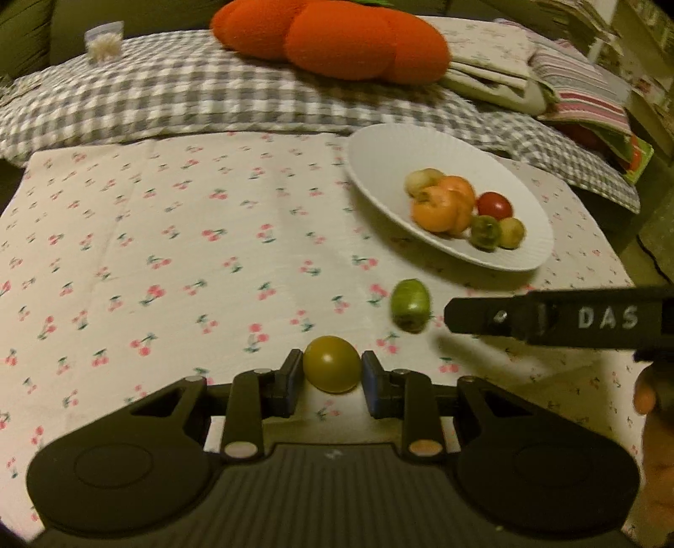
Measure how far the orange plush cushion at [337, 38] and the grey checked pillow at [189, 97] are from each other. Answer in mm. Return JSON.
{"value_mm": 176}
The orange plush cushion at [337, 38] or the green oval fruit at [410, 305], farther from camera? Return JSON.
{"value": "orange plush cushion"}
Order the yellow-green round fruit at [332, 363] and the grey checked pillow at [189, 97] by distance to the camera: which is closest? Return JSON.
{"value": "yellow-green round fruit"}
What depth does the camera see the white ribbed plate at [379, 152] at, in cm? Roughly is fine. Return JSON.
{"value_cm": 28}
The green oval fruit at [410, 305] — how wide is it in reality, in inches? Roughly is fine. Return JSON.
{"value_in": 1}
